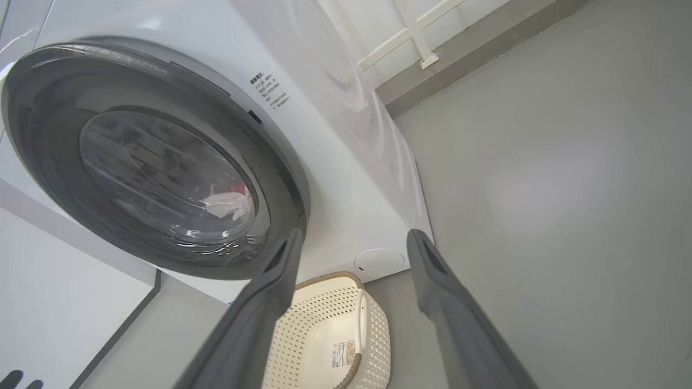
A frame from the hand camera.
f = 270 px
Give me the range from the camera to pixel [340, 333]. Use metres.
0.629 m

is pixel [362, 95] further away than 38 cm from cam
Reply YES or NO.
YES

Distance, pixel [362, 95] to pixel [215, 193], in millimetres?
390 mm

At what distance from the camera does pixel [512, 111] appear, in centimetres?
74.1 cm

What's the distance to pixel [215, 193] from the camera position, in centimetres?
58.1 cm

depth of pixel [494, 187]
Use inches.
24.5 in

